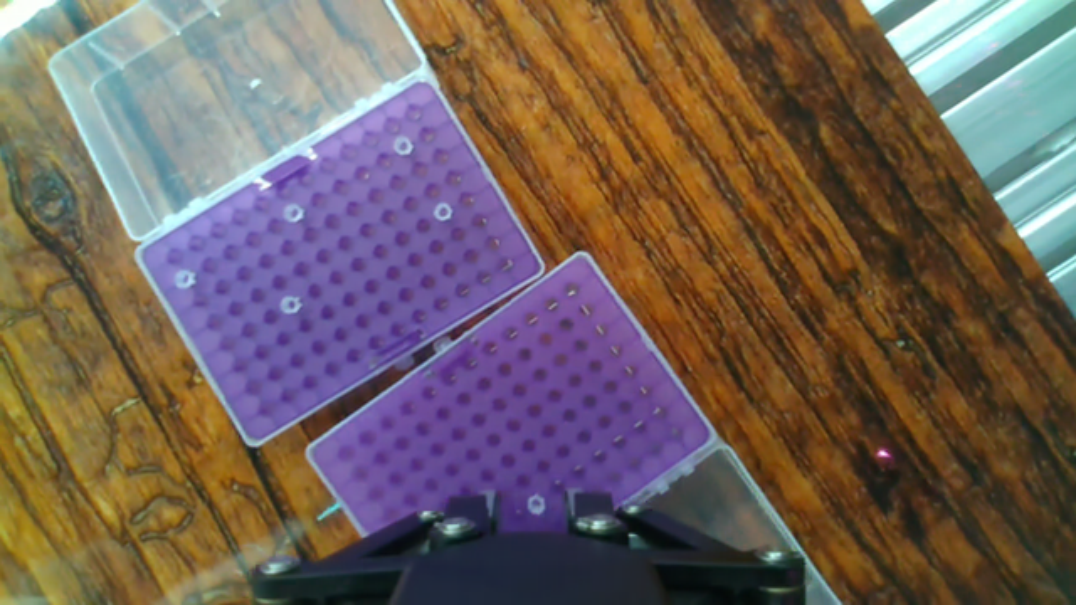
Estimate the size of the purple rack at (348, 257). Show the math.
Physical size ≈ 12.1 cm
Edge pixels: (192, 350), (488, 173)
Size in the image = √((488 − 192)² + (350 − 173)²) = 345 px
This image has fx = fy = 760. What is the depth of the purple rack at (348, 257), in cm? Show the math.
Distance from the camera = focal length × physical size ÷ size in the image = 760 × 12.1 ÷ 345 = 26.7 cm
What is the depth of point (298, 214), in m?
0.27
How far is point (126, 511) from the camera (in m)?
0.31
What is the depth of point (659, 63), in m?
0.31
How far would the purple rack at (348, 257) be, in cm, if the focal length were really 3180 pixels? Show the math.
Distance from the camera = focal length × physical size ÷ size in the image = 3180 × 12.1 ÷ 345 = 111.5 cm
